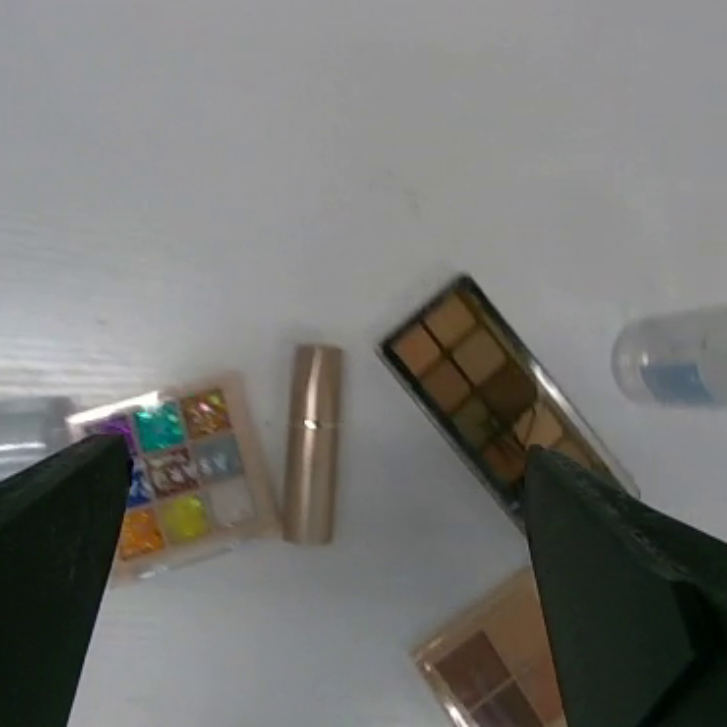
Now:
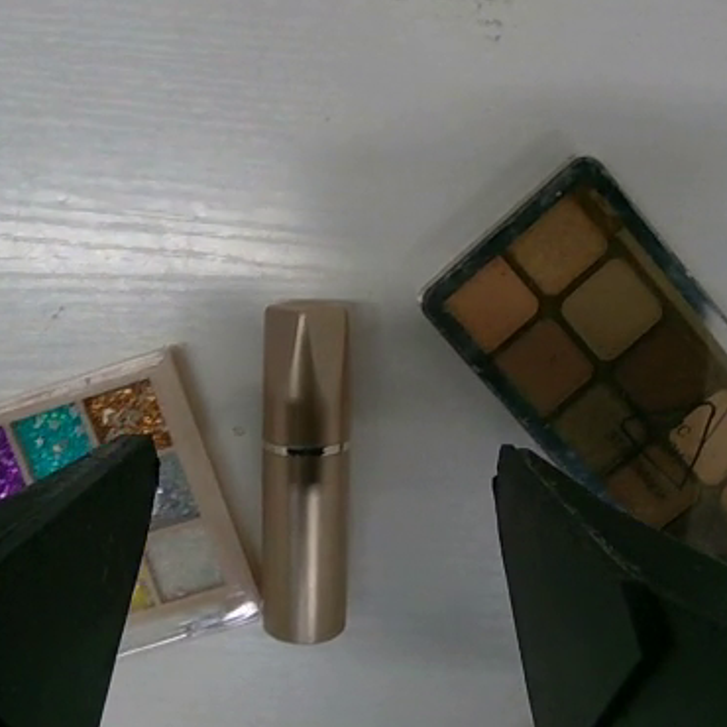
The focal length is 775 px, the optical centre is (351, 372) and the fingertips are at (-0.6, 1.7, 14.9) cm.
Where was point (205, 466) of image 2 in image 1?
[250, 441]
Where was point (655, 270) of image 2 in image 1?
[501, 336]
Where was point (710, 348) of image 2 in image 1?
[532, 380]
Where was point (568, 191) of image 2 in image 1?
[455, 291]
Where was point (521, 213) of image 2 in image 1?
[431, 301]
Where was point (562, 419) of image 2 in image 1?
[456, 416]
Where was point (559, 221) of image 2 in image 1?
[450, 307]
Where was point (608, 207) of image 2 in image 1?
[476, 301]
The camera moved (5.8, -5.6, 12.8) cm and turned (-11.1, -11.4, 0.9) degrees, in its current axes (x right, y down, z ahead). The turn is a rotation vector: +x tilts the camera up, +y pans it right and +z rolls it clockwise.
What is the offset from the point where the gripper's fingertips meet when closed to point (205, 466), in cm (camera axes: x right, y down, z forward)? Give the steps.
Match in image 1: (250, 441)
Lens distortion: small
Corrected for the turn = (250, 441) rotated by (11.1, 11.4, -0.9) degrees = (405, 290)
Shift in x = 405 - 205 = 200 px
Pixels from centre = 405 - 351 = 54 px
Depth = (focal length * move right - pixels from centre * move ahead) / shift = (775 * 5.8 - 54 * 12.8) / 200 = (4495 - 691.2) / 200 = 3803.8 / 200 = 19.0 cm
Right of the camera = (x - centre x) * depth / focal length = (205 - 351) * 19.0 / 775 = -3.6 cm
Down from the camera = (y - centre y) * depth / focal length = (466 - 372) * 19.0 / 775 = 2.3 cm
From the fingertips = (right, down, depth) - fingertips = (-3.6, 2.3, 19.0) - (-0.6, 1.7, 14.9) = (-3.0, 0.6, 4.1) cm
Between the fingers? no
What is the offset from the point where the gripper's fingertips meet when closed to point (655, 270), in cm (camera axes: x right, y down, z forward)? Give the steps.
Match in image 1: (501, 336)
Lens distortion: small
Corrected for the turn = (501, 336) rotated by (11.1, 11.4, -0.9) degrees = (676, 171)
Shift in y = 171 - 270 = -99 px
Pixels from centre = 171 - 372 = -201 px
Depth = (focal length * move down - pixels from centre * move ahead) / shift = (775 * (-5.6) - (-201) * 12.8) / (-99) = (-4340 - (-2572.8)) / (-99) = -1767.2 / (-99) = 17.9 cm
Right of the camera = (x - centre x) * depth / focal length = (655 - 351) * 17.9 / 775 = 7.0 cm
Down from the camera = (y - centre y) * depth / focal length = (270 - 372) * 17.9 / 775 = -2.4 cm
From the fingertips = (right, down, depth) - fingertips = (7.0, -2.4, 17.9) - (-0.6, 1.7, 14.9) = (7.6, -4.1, 3.0) cm
Between the fingers? no
